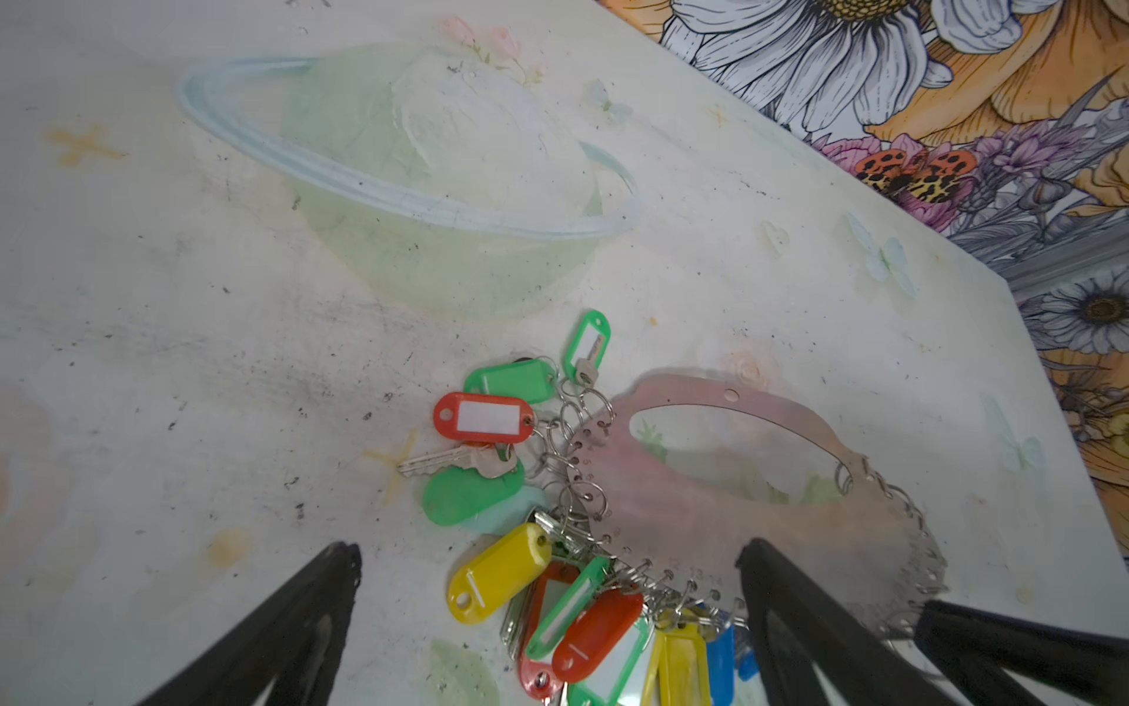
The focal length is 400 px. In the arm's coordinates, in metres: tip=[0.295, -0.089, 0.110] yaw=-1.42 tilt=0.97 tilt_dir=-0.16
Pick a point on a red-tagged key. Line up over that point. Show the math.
Red-tagged key: at (472, 418)
Going straight down, the gripper lands at: (455, 557)
Offset right in the picture: about 0.002 m
Offset up in the picture: about 0.057 m
Picture right, in the arm's axes = (cos(yaw), sin(yaw)) = (cos(-1.42), sin(-1.42)) = (0.150, -0.989)
Picture up, in the arm's axes = (-sin(yaw), cos(yaw)) = (0.989, 0.150)
Move = offset right * picture right + offset up * picture up = 0.002 * (0.150, -0.989) + 0.057 * (0.989, 0.150) = (0.057, 0.007) m
Target = tip + move = (0.295, -0.089) + (0.057, 0.007) = (0.352, -0.082) m
Length of the move = sqrt(0.057^2 + 0.007^2) = 0.057 m
Lined up before the move (within 0.02 m)? 0.057 >= 0.02, so no
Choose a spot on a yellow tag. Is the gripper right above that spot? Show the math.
Yellow tag: at (507, 567)
Going straight down, the gripper lands at: (455, 557)
Offset right in the picture: about 0.020 m
Offset up in the picture: about -0.003 m
Picture right, in the arm's axes = (cos(yaw), sin(yaw)) = (cos(-1.42), sin(-1.42)) = (0.150, -0.989)
Picture up, in the arm's axes = (-sin(yaw), cos(yaw)) = (0.989, 0.150)
Move = offset right * picture right + offset up * picture up = 0.020 * (0.150, -0.989) + (-0.003) * (0.989, 0.150) = (0.000, -0.020) m
Target = tip + move = (0.295, -0.089) + (0.000, -0.020) = (0.295, -0.109) m
Length of the move = sqrt(0.000^2 + (-0.020)^2) = 0.02000 m
Lined up (within 0.02 m)? 0.02000 >= 0.02, so no
